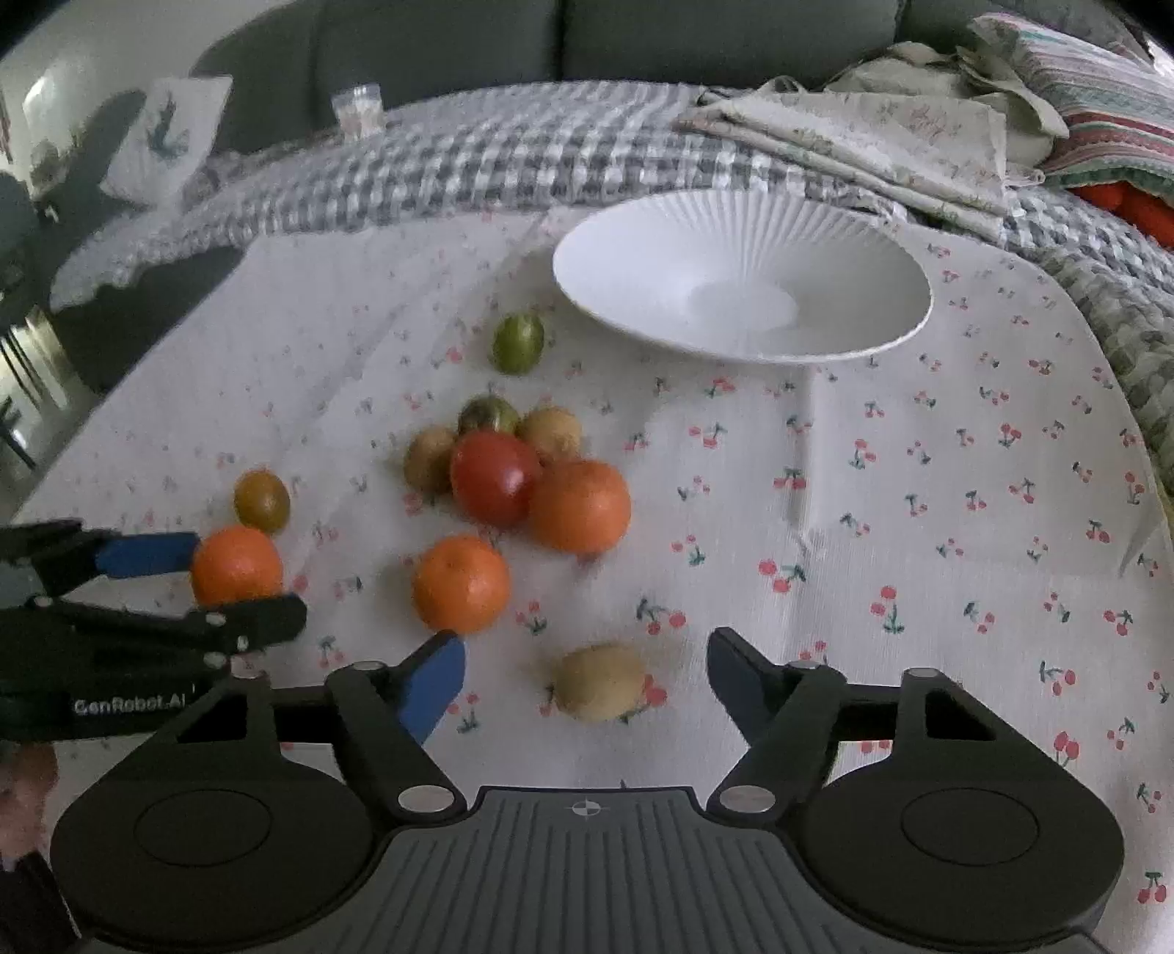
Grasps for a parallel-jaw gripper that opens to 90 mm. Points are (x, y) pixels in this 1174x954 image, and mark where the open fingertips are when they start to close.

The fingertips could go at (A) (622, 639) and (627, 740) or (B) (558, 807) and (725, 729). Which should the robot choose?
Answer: A

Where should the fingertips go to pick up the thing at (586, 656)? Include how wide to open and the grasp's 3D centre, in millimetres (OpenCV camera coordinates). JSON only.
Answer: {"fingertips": [[601, 754], [604, 628]], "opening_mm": 44, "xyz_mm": [4, 58, 169]}

